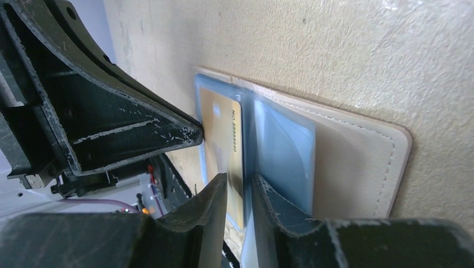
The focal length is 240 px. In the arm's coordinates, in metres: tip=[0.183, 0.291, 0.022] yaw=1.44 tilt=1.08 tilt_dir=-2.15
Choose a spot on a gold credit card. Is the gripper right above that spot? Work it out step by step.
Gold credit card: at (221, 113)
Going straight down, the gripper lands at: (238, 180)
Gap right in the image: about -0.021 m
Gap up in the image: about 0.037 m
Image right, in the arm's axes = (cos(yaw), sin(yaw)) = (cos(1.44), sin(1.44)) = (0.130, 0.991)
Image up, in the arm's axes = (-sin(yaw), cos(yaw)) = (-0.991, 0.130)
Move = gap right * image right + gap up * image up = -0.021 * (0.130, 0.991) + 0.037 * (-0.991, 0.130) = (-0.039, -0.016) m
Goal = tip + move = (0.183, 0.291) + (-0.039, -0.016) = (0.144, 0.275) m
Distance to move = sqrt((-0.039)^2 + (-0.016)^2) = 0.042 m
Lined up (within 0.02 m)? 0.042 >= 0.02, so no
